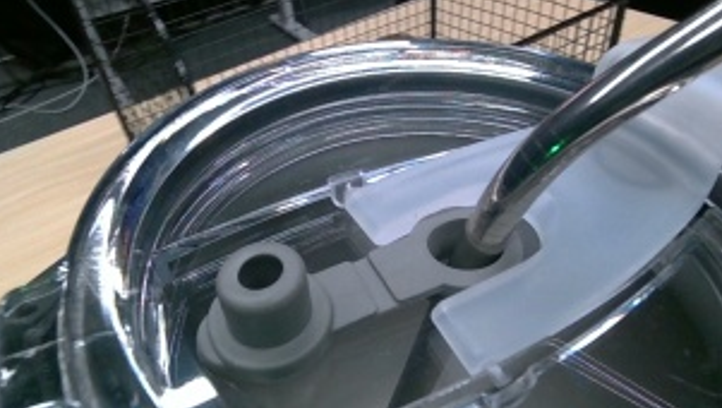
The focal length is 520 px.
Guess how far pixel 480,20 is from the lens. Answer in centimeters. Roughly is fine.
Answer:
About 61 centimetres.
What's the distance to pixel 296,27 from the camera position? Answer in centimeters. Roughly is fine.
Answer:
About 216 centimetres.
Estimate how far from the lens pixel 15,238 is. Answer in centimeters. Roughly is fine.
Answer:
About 38 centimetres.
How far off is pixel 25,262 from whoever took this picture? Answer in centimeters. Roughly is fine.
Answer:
About 36 centimetres.
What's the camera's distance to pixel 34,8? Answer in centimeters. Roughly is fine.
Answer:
About 187 centimetres.
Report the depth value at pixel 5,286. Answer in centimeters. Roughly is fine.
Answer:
About 34 centimetres.
